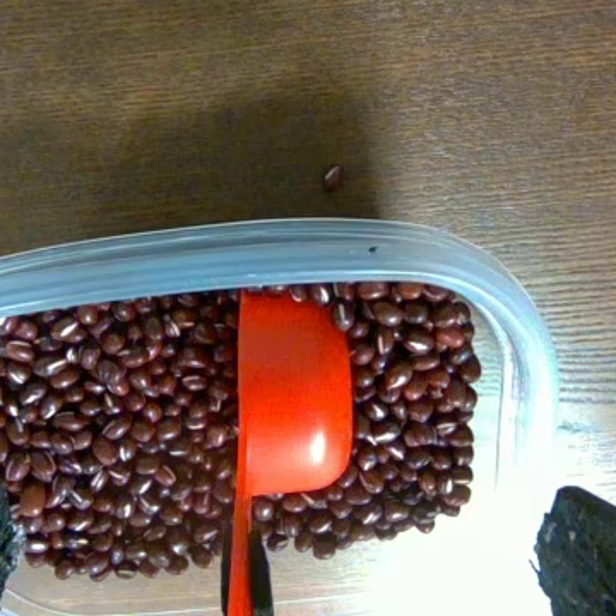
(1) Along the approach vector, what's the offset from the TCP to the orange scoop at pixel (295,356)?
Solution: Roughly 4.9 centimeters
